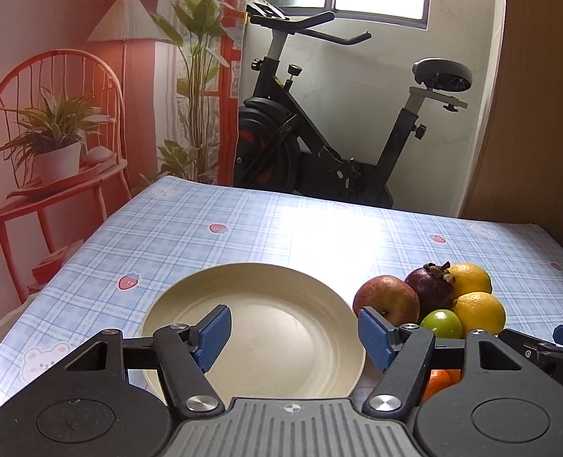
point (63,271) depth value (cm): 32.8
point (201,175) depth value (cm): 112.0
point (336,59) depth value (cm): 124.9
